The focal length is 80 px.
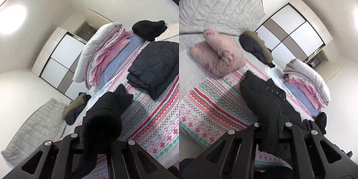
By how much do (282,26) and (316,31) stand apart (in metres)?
0.96

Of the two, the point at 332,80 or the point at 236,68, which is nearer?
the point at 236,68

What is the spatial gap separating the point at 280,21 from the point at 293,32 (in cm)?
47.4

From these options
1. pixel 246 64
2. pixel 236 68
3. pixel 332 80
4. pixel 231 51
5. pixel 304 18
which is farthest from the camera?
pixel 332 80

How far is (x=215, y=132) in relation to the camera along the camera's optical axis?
222 mm

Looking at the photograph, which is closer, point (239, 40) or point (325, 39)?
point (239, 40)

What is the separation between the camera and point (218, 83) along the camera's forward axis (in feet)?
1.17

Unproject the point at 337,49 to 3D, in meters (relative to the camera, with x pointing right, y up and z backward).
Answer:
(2.620, 1.519, -2.149)

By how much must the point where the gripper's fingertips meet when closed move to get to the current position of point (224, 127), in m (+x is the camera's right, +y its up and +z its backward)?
(-0.168, -0.110, -0.128)

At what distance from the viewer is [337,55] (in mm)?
2305

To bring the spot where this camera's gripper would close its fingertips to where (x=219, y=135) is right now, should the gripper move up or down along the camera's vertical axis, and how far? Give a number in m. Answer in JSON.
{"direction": "down", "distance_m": 0.128}

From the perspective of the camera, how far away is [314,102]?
1063 millimetres

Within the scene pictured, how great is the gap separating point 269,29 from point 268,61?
4.865 ft

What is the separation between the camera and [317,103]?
41.87 inches

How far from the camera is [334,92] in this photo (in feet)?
6.16

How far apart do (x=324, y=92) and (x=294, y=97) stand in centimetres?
45.0

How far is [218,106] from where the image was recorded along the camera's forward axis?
0.967 ft

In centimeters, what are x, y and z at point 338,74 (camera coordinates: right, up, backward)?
(225.5, 46.9, -203.5)

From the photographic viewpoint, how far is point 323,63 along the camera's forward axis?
2.92 meters

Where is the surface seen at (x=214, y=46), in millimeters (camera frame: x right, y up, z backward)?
(-268, 207, -313)

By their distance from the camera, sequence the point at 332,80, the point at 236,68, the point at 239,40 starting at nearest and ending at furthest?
the point at 236,68 → the point at 239,40 → the point at 332,80

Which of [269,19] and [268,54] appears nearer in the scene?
[268,54]

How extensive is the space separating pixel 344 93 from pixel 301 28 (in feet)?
6.98

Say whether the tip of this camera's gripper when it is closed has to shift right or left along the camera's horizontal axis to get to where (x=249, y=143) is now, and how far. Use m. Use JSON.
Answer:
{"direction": "left", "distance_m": 0.022}

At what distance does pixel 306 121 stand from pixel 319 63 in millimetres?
3288

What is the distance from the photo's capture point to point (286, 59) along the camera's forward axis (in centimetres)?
228.1

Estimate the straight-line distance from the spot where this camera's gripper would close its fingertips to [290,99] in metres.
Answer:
0.88
